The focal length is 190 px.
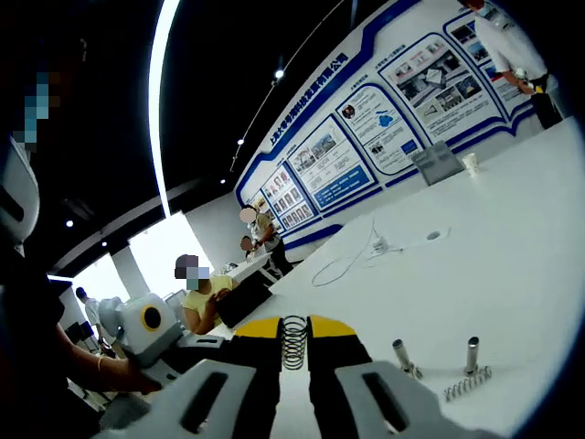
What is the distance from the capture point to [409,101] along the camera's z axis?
142.6 centimetres

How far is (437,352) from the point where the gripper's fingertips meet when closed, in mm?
189

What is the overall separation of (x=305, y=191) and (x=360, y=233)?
2.417 metres

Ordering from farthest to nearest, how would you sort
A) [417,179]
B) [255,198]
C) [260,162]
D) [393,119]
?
[255,198]
[260,162]
[417,179]
[393,119]

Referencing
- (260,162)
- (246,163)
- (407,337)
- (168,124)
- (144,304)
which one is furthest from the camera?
(246,163)

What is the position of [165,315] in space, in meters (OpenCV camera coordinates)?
(-0.138, 0.094, 0.153)

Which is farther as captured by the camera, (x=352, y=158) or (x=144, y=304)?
(x=352, y=158)

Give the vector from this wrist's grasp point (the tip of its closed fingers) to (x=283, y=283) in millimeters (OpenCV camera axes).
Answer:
(-58, 190, 699)

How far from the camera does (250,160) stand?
150.19 inches

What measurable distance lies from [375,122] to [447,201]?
1.750 meters

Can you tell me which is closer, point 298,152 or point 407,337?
point 407,337

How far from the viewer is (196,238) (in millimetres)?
4214

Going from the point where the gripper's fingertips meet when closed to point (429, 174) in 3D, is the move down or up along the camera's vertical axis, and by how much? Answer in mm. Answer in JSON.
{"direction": "up", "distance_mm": 539}

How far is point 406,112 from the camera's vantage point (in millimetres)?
1514

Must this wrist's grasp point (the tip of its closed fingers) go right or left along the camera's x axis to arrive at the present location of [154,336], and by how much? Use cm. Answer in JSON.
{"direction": "left", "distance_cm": 14.3}

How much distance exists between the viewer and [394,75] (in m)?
1.348

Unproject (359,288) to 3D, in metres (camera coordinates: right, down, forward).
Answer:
(0.151, 0.148, 0.422)

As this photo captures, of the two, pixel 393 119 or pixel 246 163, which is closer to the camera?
pixel 393 119

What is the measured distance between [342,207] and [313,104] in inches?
61.32

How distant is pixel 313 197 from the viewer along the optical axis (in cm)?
311.9

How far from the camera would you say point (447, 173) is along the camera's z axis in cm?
129.8

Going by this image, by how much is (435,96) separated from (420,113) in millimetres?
279

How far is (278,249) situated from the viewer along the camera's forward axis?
264.6 cm

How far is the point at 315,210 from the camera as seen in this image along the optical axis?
324.8 cm

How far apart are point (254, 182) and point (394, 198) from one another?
297.1 cm

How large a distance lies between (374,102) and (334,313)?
7.207ft

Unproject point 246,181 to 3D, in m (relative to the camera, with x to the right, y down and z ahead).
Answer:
(-1.168, -1.052, 4.334)
